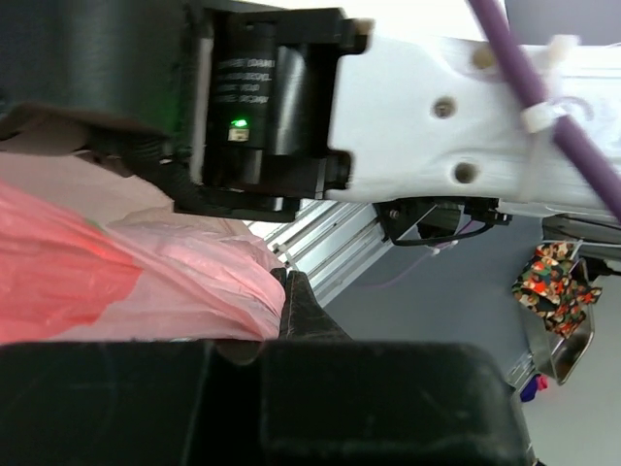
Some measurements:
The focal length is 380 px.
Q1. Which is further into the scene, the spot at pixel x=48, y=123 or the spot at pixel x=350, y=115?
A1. The spot at pixel x=350, y=115, by depth.

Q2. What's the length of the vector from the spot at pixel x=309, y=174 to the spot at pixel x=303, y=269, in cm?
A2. Looks like 30.1 cm.

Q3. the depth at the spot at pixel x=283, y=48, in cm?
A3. It's about 12.6 cm away.

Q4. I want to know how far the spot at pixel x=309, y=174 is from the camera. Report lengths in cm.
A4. Depth: 13.3 cm.

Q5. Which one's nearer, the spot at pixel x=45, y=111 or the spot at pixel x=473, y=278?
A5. The spot at pixel x=45, y=111 is closer.

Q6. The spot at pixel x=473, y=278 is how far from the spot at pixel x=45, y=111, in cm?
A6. Looks like 62.4 cm.

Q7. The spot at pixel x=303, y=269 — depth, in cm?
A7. Around 42.8 cm.

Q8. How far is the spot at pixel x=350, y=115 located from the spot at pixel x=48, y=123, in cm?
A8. About 8.5 cm, straight-line.

